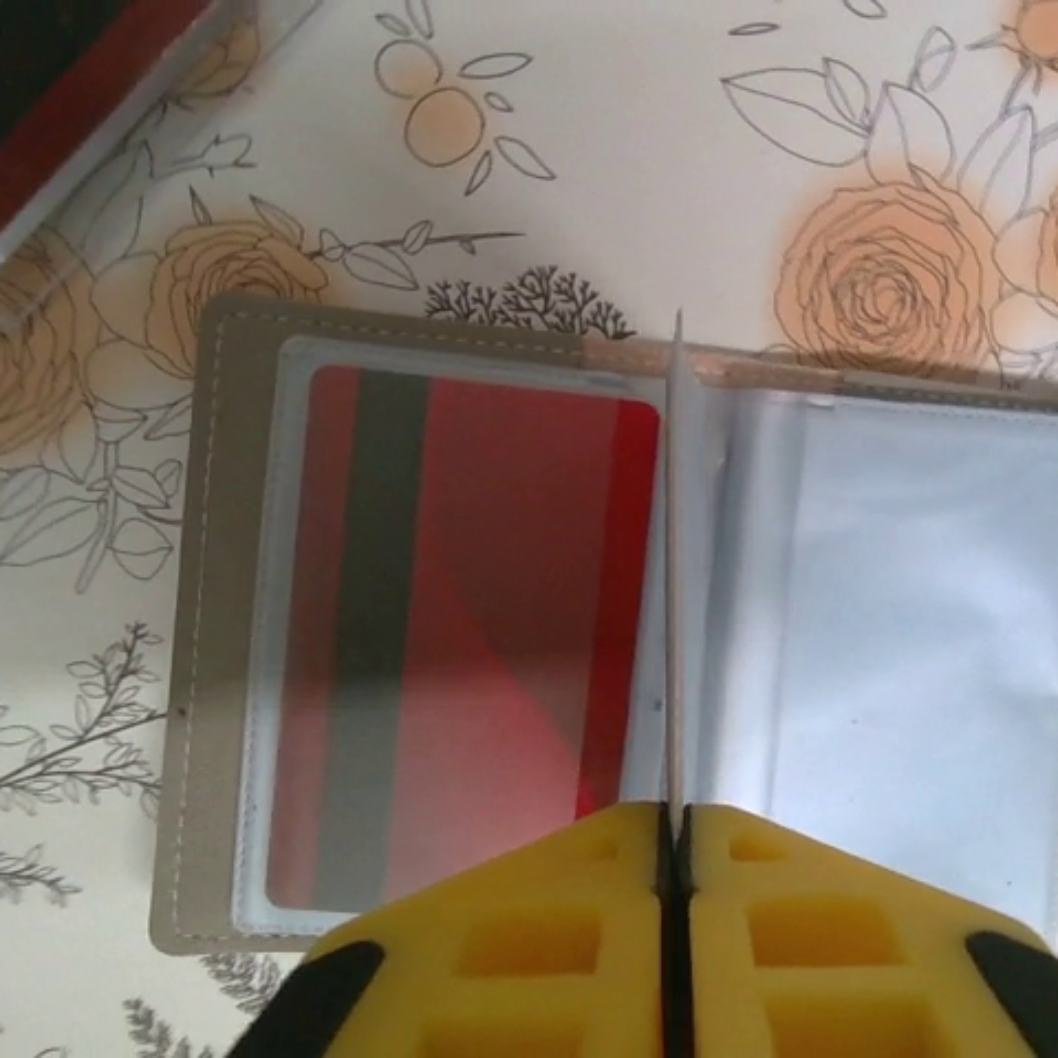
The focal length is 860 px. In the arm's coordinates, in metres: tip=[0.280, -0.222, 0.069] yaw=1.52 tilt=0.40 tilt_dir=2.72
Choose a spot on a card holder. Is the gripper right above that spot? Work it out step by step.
Card holder: at (937, 662)
Where the gripper would land: (628, 718)
Error right in the picture ≈ 0.052 m
Error up in the picture ≈ 0.008 m
Picture right, in the arm's axes = (cos(yaw), sin(yaw)) = (cos(1.52), sin(1.52)) = (0.051, 0.999)
Picture up, in the arm's axes = (-sin(yaw), cos(yaw)) = (-0.999, 0.051)
Move = error right · picture right + error up · picture up = 0.052 · (0.051, 0.999) + 0.008 · (-0.999, 0.051) = (-0.005, 0.052) m
Target = tip + move = (0.280, -0.222) + (-0.005, 0.052) = (0.275, -0.170) m
Distance to move = √((-0.005)² + 0.052²) = 0.052 m
Lined up (within 0.02 m)? 0.052 ≥ 0.02, so no
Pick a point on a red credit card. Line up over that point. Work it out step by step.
Red credit card: at (474, 640)
Where the gripper would land: (628, 718)
Error right in the picture ≈ -0.025 m
Error up in the picture ≈ 0.014 m
Picture right, in the arm's axes = (cos(yaw), sin(yaw)) = (cos(1.52), sin(1.52)) = (0.051, 0.999)
Picture up, in the arm's axes = (-sin(yaw), cos(yaw)) = (-0.999, 0.051)
Move = error right · picture right + error up · picture up = -0.025 · (0.051, 0.999) + 0.014 · (-0.999, 0.051) = (-0.015, -0.024) m
Target = tip + move = (0.280, -0.222) + (-0.015, -0.024) = (0.265, -0.246) m
Distance to move = √((-0.015)² + (-0.024)²) = 0.028 m
Lined up before the move (within 0.02 m)? 0.028 ≥ 0.02, so no
